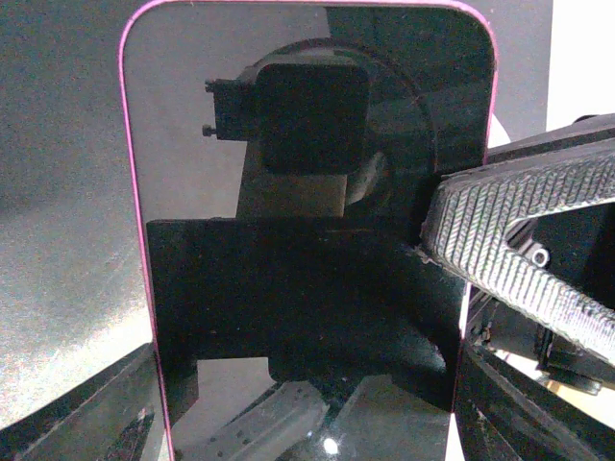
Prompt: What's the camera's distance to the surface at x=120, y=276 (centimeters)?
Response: 16.1

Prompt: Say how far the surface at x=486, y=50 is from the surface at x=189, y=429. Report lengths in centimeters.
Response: 10.3

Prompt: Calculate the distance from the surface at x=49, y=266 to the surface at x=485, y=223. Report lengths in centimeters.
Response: 15.1

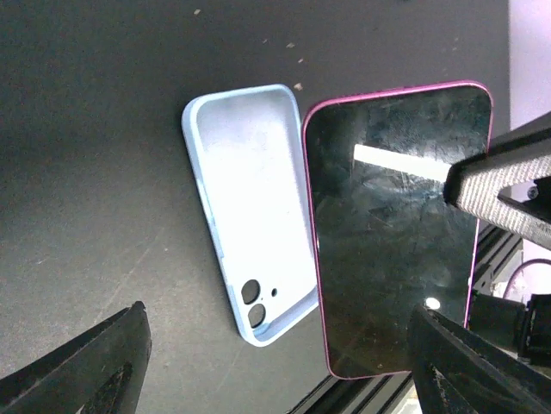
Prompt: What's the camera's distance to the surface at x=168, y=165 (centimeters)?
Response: 17.3

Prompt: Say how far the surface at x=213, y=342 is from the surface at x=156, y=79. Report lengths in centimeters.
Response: 14.7

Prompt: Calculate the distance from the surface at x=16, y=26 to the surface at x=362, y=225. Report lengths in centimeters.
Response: 15.6

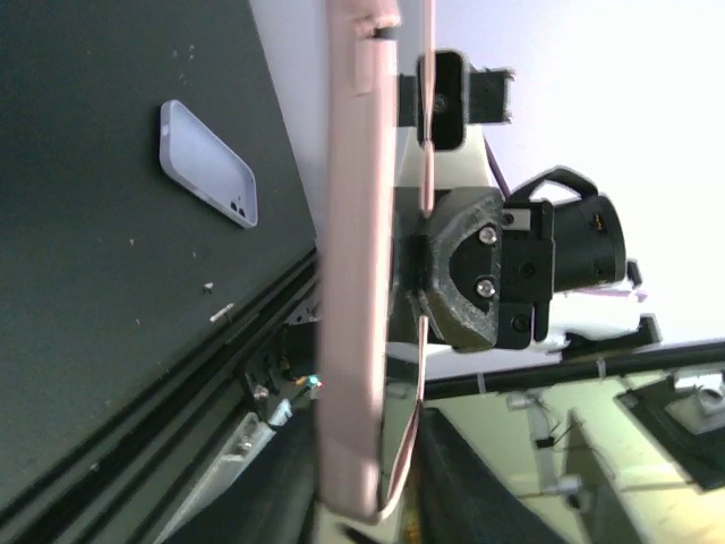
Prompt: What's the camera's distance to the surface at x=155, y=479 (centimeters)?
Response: 31.2

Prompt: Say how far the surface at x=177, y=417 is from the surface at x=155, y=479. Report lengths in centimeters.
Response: 4.8

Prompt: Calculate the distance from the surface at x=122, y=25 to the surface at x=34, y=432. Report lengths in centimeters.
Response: 32.2

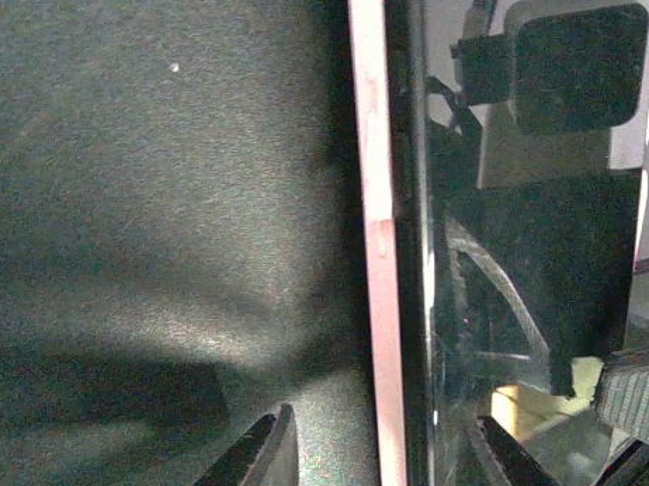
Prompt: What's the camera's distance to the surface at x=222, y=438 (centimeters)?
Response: 10.0

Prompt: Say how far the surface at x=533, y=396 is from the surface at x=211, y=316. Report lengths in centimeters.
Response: 7.1

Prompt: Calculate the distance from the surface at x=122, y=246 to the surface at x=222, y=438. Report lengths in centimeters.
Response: 3.9

